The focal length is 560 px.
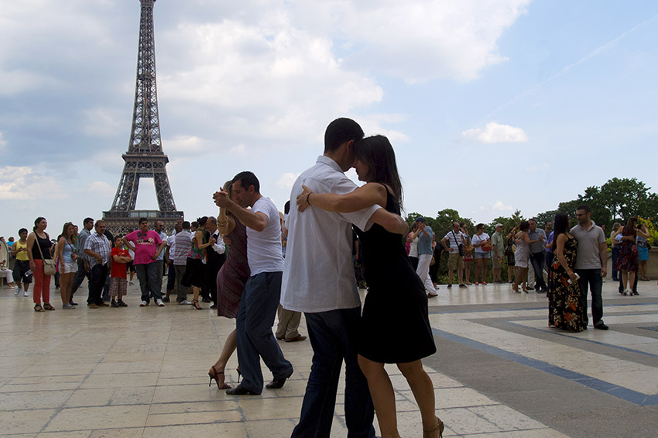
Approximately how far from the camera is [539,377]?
4582 millimetres

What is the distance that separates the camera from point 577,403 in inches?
151

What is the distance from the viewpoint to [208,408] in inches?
151

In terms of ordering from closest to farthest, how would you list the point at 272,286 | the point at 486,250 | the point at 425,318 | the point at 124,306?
the point at 425,318 < the point at 272,286 < the point at 124,306 < the point at 486,250

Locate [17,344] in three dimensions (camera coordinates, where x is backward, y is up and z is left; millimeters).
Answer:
(-6656, -1499, 3725)

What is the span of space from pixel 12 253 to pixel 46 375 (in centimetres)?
1208

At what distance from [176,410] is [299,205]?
6.25 feet

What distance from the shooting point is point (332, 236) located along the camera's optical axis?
9.38 ft

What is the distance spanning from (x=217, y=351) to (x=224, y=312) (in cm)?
194

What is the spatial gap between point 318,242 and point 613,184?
71600 mm

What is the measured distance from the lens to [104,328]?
8117 millimetres

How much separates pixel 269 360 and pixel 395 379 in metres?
1.15

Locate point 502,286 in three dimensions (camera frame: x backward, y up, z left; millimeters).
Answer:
(-15633, -1891, -4858)

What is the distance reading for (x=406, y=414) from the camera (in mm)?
3672

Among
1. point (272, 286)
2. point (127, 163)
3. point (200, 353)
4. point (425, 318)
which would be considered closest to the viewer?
point (425, 318)

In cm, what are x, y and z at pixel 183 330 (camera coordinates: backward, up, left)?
(-784, -157, 205)

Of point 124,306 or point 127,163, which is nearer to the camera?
point 124,306

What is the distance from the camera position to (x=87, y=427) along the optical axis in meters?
3.42

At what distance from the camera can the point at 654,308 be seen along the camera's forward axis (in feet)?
32.0

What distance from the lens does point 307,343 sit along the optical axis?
668 cm

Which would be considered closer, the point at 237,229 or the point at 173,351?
the point at 237,229

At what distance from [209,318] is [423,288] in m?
7.11

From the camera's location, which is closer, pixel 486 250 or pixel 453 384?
pixel 453 384
